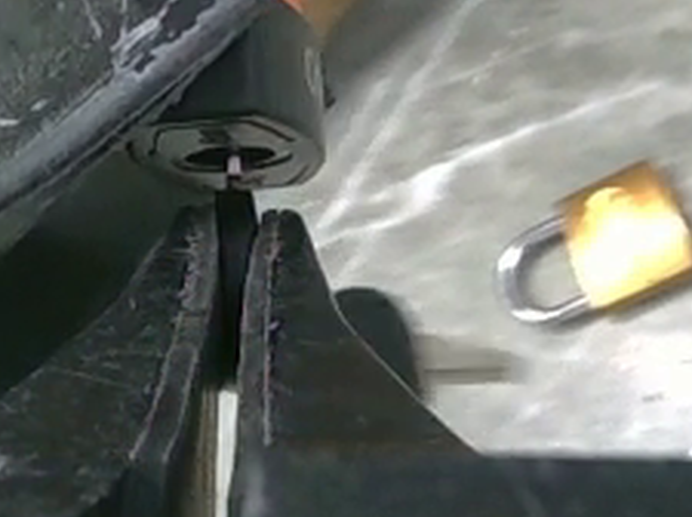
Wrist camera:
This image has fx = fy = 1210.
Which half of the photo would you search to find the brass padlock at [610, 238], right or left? Right.
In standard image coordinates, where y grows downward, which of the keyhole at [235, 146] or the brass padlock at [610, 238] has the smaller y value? The keyhole.
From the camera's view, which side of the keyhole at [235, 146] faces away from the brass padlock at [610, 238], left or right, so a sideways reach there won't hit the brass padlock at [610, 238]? Left.
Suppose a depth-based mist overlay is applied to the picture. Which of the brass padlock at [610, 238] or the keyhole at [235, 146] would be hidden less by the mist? The keyhole.
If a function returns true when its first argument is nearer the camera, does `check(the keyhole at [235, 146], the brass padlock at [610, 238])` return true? Yes.
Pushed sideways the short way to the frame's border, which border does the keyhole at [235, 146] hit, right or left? Left.
